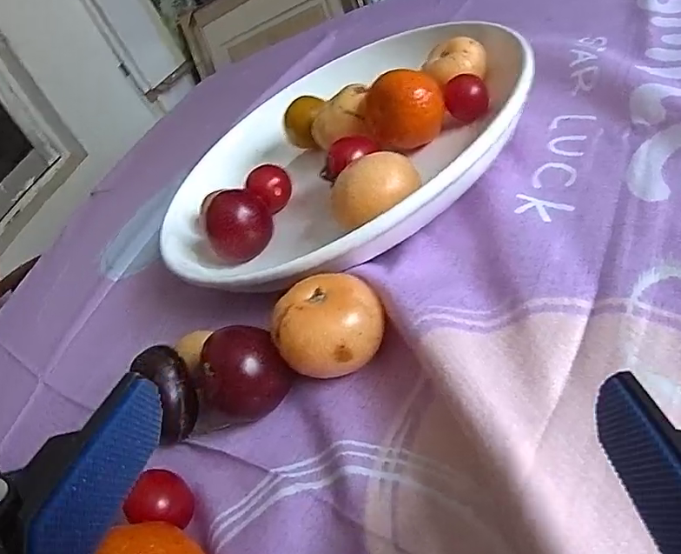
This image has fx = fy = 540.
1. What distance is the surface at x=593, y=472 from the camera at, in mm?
The depth is 140 mm.
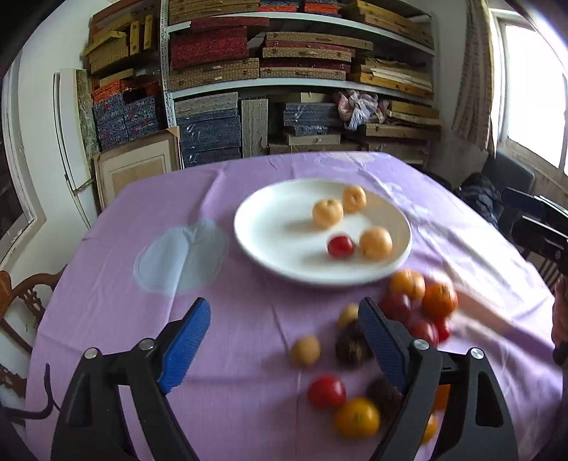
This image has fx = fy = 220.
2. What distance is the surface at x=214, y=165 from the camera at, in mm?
The depth is 609 mm.
